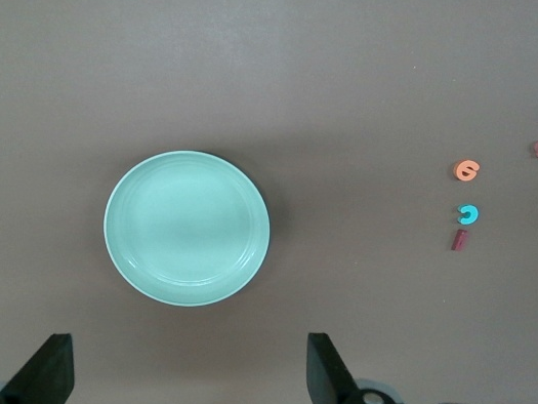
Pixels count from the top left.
Euclidean distance to the green plate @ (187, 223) from fingertips: 32.9 cm.
